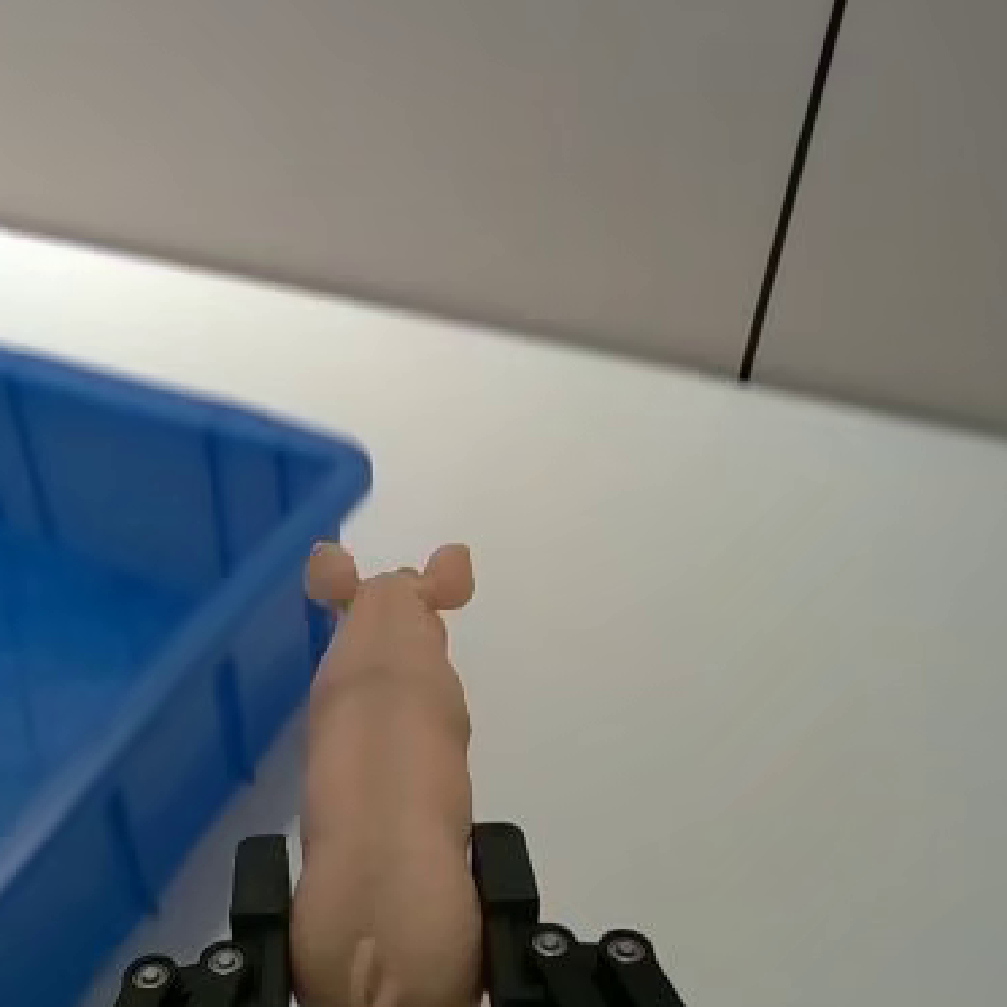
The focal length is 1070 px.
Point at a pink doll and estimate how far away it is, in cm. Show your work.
Location: (384, 762)
Edges: (303, 812), (471, 812)
Span in the image = 471 - 303 = 168 px
Real span ≈ 2.6 cm
Distance from the camera = focal length * real span / span in the image = 1070 * 2.6 / 168 = 16.6 cm
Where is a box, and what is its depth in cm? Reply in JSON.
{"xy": [112, 414], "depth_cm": 32.4}
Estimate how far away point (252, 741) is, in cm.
29.5
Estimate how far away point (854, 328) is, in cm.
43.6
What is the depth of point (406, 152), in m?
0.477
